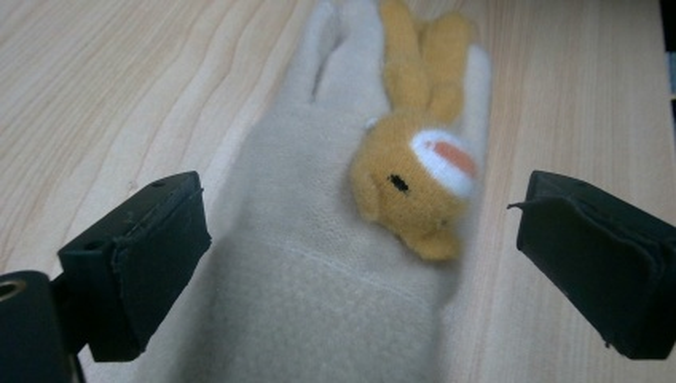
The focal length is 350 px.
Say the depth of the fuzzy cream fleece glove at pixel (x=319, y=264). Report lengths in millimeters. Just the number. 92
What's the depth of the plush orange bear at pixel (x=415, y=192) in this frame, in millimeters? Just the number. 93
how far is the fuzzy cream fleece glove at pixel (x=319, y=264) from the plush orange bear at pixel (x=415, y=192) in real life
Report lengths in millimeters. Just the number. 32
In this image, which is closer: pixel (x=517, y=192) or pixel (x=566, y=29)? pixel (x=517, y=192)
